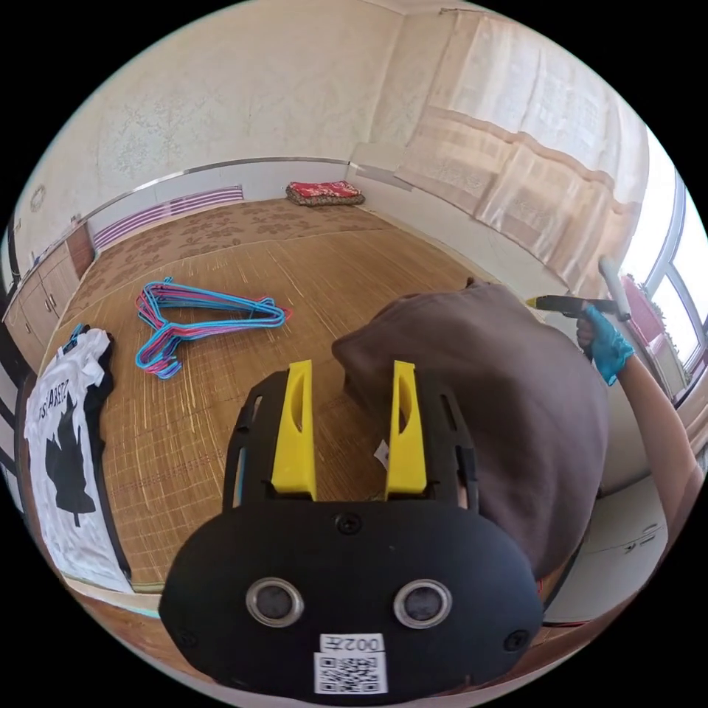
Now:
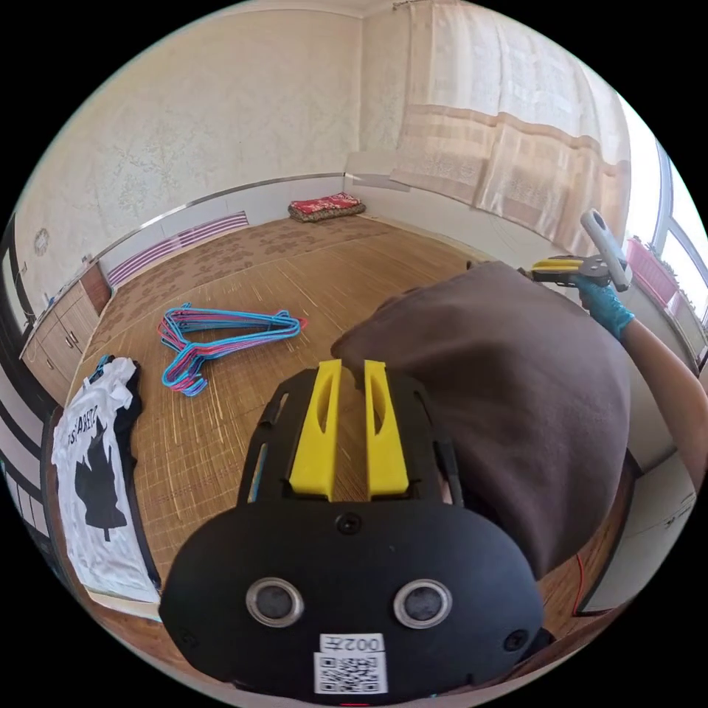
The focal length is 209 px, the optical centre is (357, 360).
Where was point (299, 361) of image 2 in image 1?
[279, 352]
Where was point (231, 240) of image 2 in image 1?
[223, 214]
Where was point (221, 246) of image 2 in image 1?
[211, 219]
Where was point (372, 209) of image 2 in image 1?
[370, 202]
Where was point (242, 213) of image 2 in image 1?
[238, 187]
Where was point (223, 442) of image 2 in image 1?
[194, 431]
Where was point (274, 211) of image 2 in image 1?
[271, 189]
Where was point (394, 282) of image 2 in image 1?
[383, 281]
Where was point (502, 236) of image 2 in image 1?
[496, 251]
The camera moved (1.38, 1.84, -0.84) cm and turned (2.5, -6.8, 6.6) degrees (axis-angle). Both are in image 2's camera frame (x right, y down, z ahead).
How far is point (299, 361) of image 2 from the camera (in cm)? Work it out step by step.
Match in image 1: (279, 352)
Lens distortion: small
With the camera's turn undone = (279, 352) rotated by (-2.5, 6.8, -6.6) degrees = (306, 369)
Shift in y = 369 - 361 = 8 px, too small to triangulate
Depth: about 45.9 cm
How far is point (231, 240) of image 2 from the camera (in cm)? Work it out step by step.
Match in image 1: (223, 214)
Lens distortion: too large to triangulate
Depth: about 118.0 cm
